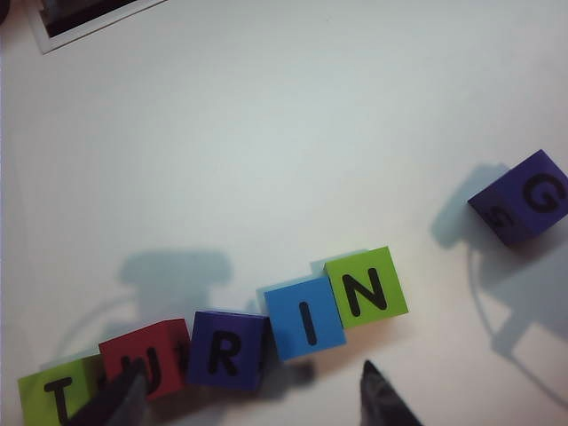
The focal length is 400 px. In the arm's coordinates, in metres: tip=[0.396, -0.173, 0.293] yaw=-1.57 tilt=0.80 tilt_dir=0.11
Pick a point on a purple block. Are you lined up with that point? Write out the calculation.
Purple block: at (525, 201)
Spot straight below the gripper: (305, 348)
Offset right in the image ≈ 0.162 m
Offset up in the image ≈ 0.110 m
Image right, in the arm's axes = (cos(yaw), sin(yaw)) = (cos(-1.57), sin(-1.57)) = (0.001, -1.000)
Image up, in the arm's axes = (-sin(yaw), cos(yaw)) = (1.000, 0.001)
Move = offset right × image right + offset up × image up = 0.162 × (0.001, -1.000) + 0.110 × (1.000, 0.001) = (0.110, -0.162) m
Goal = tip + move = (0.396, -0.173) + (0.110, -0.162) = (0.506, -0.335) m
Distance to move = √(0.110² + (-0.162)²) = 0.196 m
Lined up (within 0.02 m)? 0.196 ≥ 0.02, so no
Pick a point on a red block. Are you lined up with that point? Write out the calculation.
Red block: at (161, 343)
Spot straight below the gripper: (305, 348)
Offset right in the image ≈ -0.096 m
Offset up in the image ≈ 0.001 m
Image right, in the arm's axes = (cos(yaw), sin(yaw)) = (cos(-1.57), sin(-1.57)) = (0.001, -1.000)
Image up, in the arm's axes = (-sin(yaw), cos(yaw)) = (1.000, 0.001)
Move = offset right × image right + offset up × image up = -0.096 × (0.001, -1.000) + 0.001 × (1.000, 0.001) = (0.001, 0.096) m
Goal = tip + move = (0.396, -0.173) + (0.001, 0.096) = (0.397, -0.077) m
Distance to move = √(0.001² + 0.096²) = 0.096 m
Lined up (within 0.02 m)? 0.096 ≥ 0.02, so no
